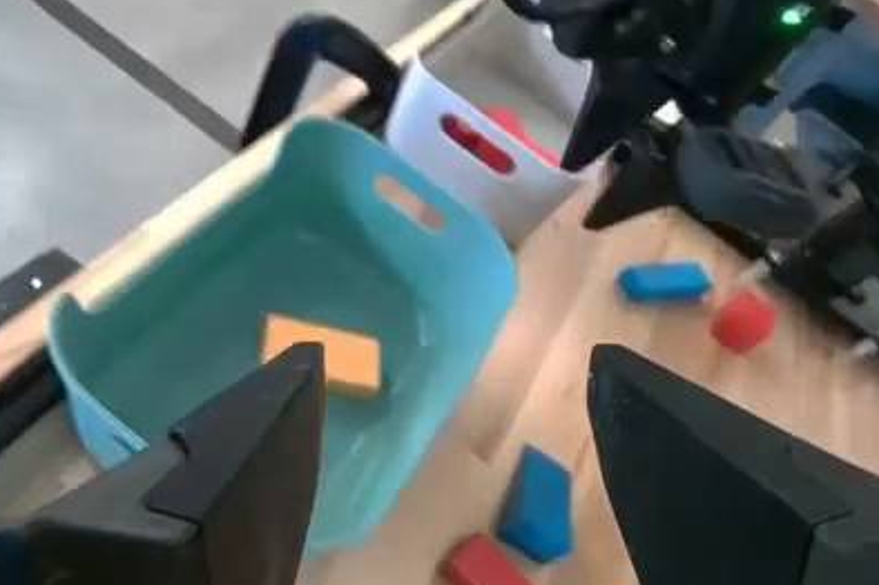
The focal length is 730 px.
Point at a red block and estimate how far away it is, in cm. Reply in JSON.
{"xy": [744, 324], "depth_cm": 51.5}
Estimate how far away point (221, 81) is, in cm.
173.1
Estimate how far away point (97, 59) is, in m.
1.613
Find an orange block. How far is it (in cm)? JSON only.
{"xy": [351, 349], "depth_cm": 37.6}
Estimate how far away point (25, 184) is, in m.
1.350
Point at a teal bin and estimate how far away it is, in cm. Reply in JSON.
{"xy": [313, 251], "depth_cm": 42.3}
